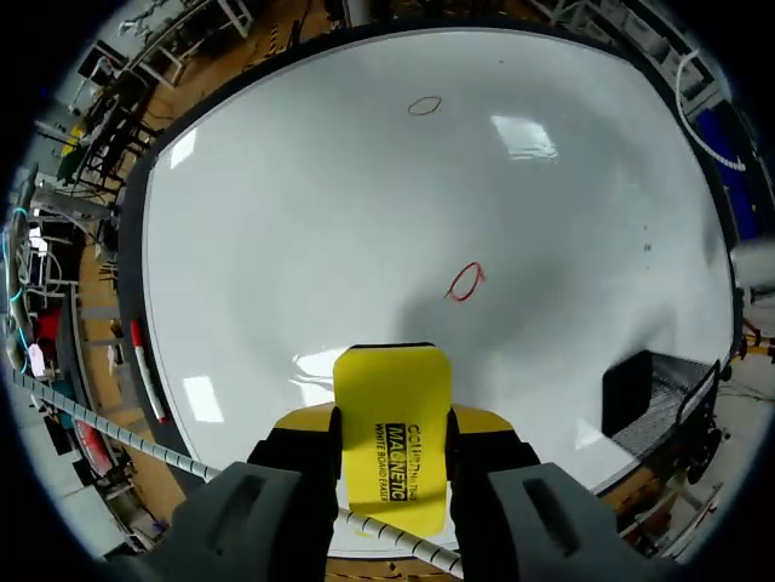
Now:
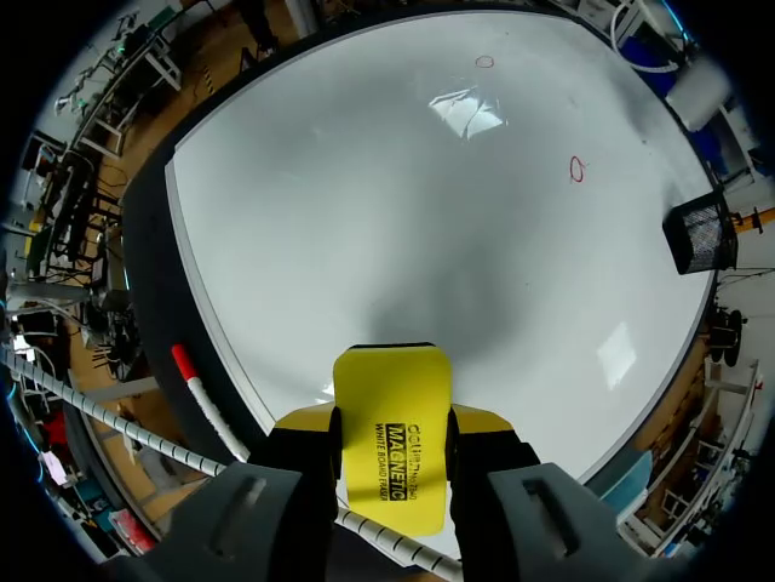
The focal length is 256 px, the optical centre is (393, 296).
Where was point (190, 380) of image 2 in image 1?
[137, 347]
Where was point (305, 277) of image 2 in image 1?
[191, 316]
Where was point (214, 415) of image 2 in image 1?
[145, 375]
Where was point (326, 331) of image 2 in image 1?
[195, 357]
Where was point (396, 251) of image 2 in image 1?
[235, 323]
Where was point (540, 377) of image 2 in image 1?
hidden
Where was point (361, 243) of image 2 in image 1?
[219, 307]
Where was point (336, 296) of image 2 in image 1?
[202, 338]
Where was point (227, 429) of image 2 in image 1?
[150, 387]
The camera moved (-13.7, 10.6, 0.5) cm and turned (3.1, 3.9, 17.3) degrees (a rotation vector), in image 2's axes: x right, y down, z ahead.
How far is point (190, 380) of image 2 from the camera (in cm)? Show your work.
In image 1: (137, 347)
Lens distortion: too large to triangulate
Depth by eye ≈ 17.3 cm
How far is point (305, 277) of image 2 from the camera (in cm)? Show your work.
In image 1: (191, 316)
Lens distortion: too large to triangulate
Depth by eye ≈ 17.7 cm
